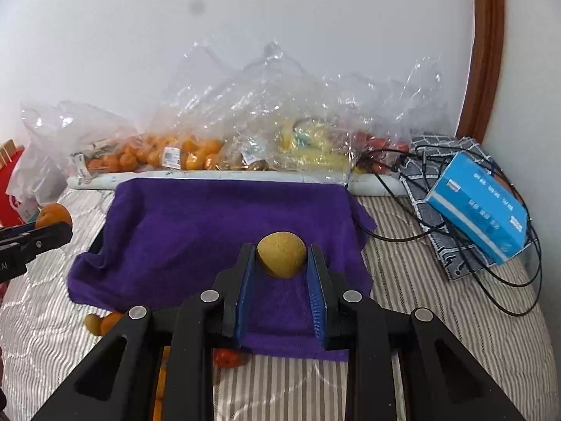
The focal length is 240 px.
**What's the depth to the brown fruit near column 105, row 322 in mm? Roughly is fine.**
165

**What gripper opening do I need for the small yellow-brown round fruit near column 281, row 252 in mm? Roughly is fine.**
23

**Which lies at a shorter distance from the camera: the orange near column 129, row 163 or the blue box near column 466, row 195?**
blue box

